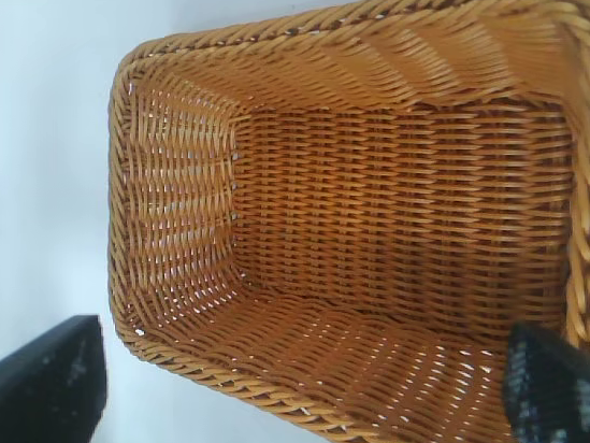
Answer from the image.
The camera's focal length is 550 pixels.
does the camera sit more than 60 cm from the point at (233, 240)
no

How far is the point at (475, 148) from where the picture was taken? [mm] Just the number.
270

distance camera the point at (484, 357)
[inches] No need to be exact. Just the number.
11

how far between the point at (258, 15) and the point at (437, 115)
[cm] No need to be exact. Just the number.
15

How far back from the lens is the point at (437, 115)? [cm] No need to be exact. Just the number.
28

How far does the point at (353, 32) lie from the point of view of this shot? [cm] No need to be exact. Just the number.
22

